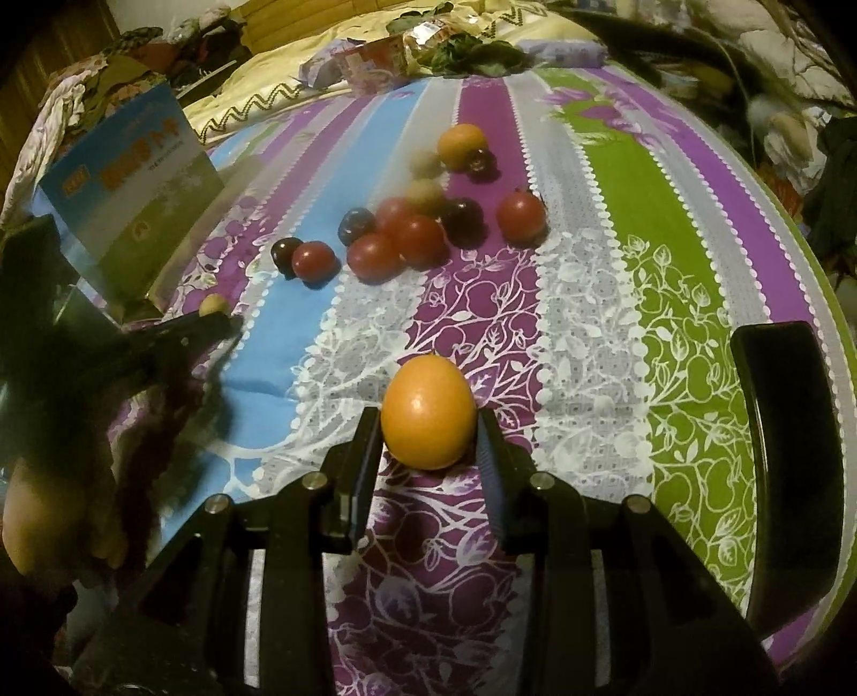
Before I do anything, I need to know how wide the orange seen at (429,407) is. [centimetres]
3.4 cm.
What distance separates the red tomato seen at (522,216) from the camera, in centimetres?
16.4 cm.
